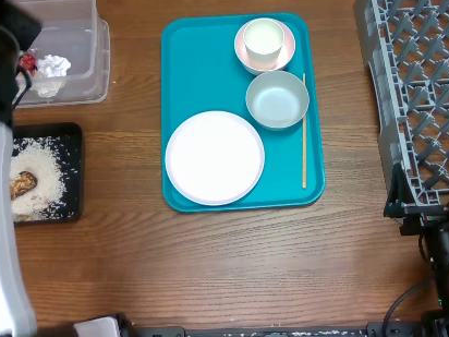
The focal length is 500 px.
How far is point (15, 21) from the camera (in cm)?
58.2
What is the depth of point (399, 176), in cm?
72.1
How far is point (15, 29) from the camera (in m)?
0.59
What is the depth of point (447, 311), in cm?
70.6
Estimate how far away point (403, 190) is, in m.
0.70
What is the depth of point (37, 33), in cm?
59.5
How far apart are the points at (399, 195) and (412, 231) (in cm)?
6.1
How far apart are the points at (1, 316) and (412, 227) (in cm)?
52.2
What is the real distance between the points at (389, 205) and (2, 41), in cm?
55.2
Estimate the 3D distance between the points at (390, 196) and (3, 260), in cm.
52.9
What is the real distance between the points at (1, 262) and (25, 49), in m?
0.29
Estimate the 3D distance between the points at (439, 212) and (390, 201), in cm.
7.5
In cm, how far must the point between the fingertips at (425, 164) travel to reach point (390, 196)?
7.5
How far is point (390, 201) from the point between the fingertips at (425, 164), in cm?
7.9
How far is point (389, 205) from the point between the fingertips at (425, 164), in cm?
8.5
